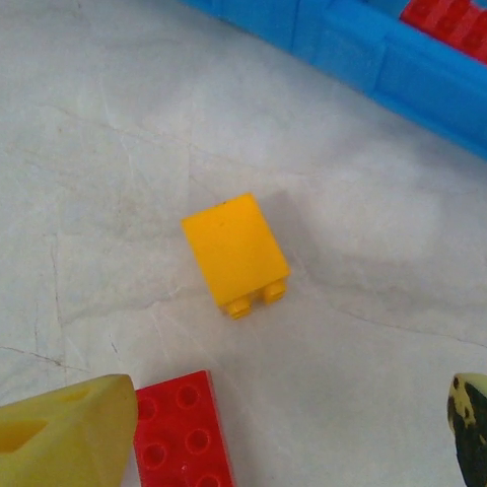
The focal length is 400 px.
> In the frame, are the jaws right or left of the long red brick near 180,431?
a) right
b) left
a
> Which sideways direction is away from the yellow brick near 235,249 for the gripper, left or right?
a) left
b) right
b
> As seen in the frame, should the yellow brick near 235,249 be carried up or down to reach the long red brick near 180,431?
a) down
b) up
a
